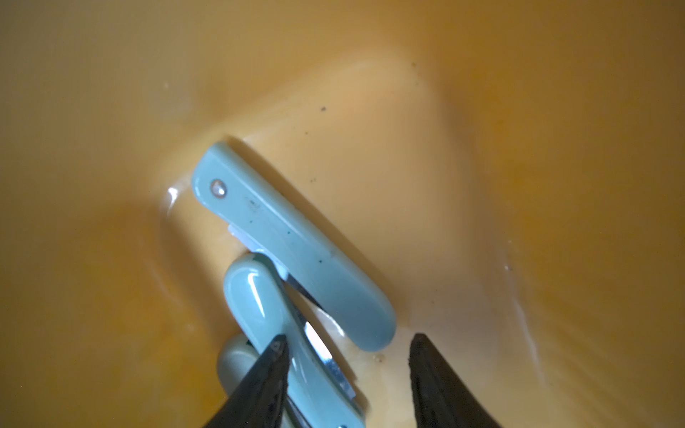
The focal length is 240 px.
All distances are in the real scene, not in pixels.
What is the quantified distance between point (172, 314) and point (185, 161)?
6.0 centimetres

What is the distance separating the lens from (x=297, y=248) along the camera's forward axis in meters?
0.090

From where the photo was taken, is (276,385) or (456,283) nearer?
(276,385)

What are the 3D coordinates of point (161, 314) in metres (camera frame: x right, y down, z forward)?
(-0.075, 0.039, 0.098)

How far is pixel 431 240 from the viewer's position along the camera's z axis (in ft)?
0.325

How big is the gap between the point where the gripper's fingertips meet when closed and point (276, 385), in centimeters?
2.8

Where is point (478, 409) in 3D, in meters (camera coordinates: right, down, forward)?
(0.034, 0.047, 0.061)

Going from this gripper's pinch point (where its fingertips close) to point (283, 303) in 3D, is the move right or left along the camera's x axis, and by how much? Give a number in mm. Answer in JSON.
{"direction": "left", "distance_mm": 24}

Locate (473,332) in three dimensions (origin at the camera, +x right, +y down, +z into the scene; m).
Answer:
(0.058, 0.050, 0.108)

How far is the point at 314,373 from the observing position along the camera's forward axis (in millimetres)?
99

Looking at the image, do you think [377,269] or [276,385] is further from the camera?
[377,269]

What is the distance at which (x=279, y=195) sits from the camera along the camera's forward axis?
9.0 cm

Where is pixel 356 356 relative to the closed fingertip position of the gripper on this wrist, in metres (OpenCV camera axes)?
(0.005, 0.011, 0.016)

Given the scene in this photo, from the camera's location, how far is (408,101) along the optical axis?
0.293ft

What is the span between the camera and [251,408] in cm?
6.3

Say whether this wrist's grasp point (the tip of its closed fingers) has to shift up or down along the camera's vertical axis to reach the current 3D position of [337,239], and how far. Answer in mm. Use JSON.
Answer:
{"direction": "up", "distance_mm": 40}

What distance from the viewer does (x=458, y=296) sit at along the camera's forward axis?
0.342 feet

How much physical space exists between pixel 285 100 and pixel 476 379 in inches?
5.63

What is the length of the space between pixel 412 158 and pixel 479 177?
0.089 feet

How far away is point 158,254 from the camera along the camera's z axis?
0.097m

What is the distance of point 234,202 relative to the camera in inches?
3.38

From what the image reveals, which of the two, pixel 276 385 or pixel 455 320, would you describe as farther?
pixel 455 320

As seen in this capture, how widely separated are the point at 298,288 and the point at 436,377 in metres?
0.054

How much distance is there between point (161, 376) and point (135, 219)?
0.058m

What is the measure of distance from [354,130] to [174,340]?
10.9 cm
